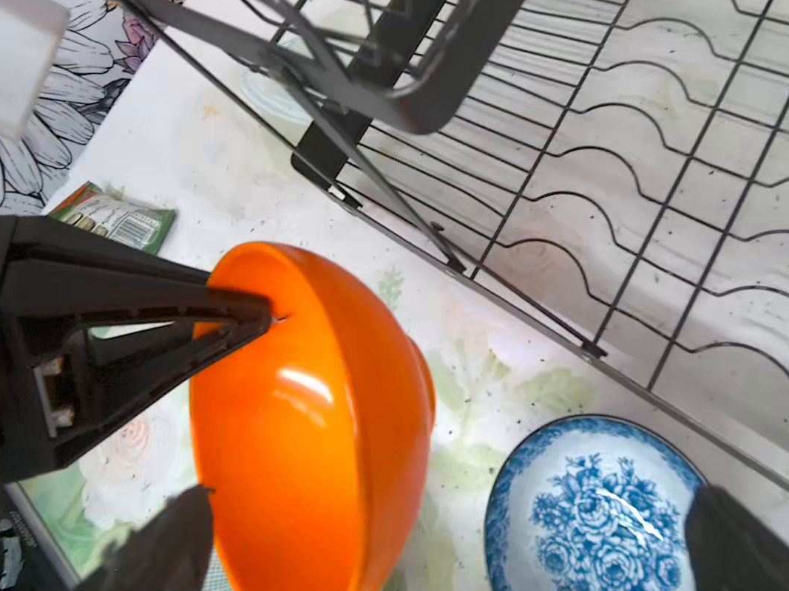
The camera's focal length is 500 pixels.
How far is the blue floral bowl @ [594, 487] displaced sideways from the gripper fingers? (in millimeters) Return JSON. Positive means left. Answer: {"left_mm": -88}
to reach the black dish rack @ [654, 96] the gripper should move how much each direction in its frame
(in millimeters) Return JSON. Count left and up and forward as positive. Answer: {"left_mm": -145, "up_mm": 11, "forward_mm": 282}
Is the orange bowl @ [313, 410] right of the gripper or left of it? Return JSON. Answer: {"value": "left"}
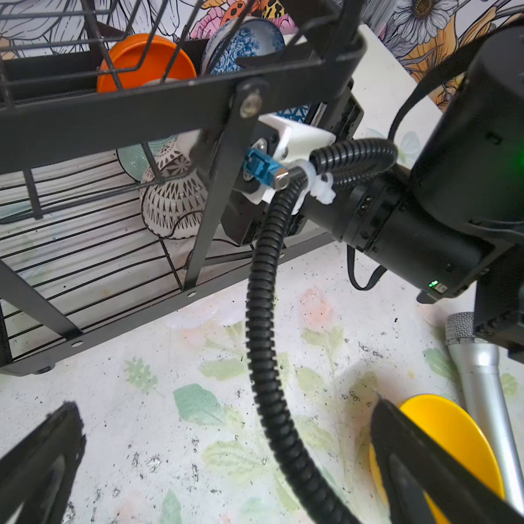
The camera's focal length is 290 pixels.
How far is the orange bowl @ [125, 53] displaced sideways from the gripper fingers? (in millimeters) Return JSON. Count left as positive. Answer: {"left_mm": 95}
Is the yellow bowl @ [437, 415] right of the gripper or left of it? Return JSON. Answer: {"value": "right"}
